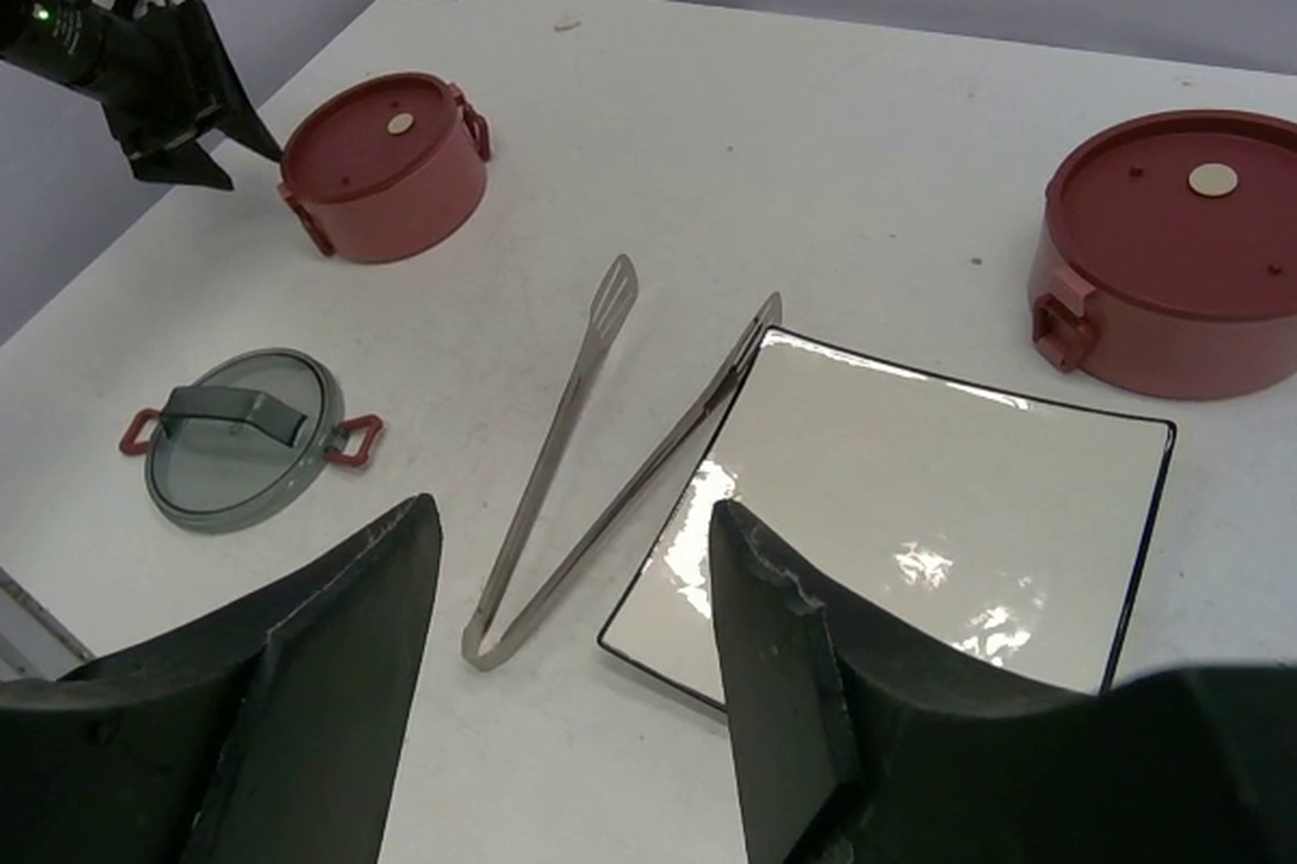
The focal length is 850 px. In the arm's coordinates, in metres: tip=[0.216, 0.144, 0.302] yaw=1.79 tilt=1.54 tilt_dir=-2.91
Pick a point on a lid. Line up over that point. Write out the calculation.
Lid: pixel (1175, 207)
Spot straight below the gripper: (758, 842)
Gap right in the picture ≈ 0.248 m
Gap up in the picture ≈ 0.272 m
Picture right, in the arm's axes = (cos(yaw), sin(yaw)) = (cos(1.79), sin(1.79)) = (-0.217, 0.976)
Picture up, in the arm's axes = (-sin(yaw), cos(yaw)) = (-0.976, -0.217)
Move = gap right · picture right + gap up · picture up = 0.248 · (-0.217, 0.976) + 0.272 · (-0.976, -0.217) = (-0.319, 0.183) m
Goal = tip + move = (0.216, 0.144) + (-0.319, 0.183) = (-0.103, 0.327) m
Distance to move = √((-0.319)² + 0.183²) = 0.368 m
Already lined up (within 0.02 m)? 0.368 ≥ 0.02, so no
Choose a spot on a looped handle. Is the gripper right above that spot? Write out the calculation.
Looped handle: pixel (371, 423)
Spot straight below the gripper: (758, 842)
Gap right in the picture ≈ -0.226 m
Gap up in the picture ≈ 0.258 m
Picture right, in the arm's axes = (cos(yaw), sin(yaw)) = (cos(1.79), sin(1.79)) = (-0.217, 0.976)
Picture up, in the arm's axes = (-sin(yaw), cos(yaw)) = (-0.976, -0.217)
Move = gap right · picture right + gap up · picture up = -0.226 · (-0.217, 0.976) + 0.258 · (-0.976, -0.217) = (-0.203, -0.277) m
Goal = tip + move = (0.216, 0.144) + (-0.203, -0.277) = (0.013, -0.133) m
Distance to move = √((-0.203)² + (-0.277)²) = 0.343 m
Lined up (within 0.02 m)? 0.343 ≥ 0.02, so no
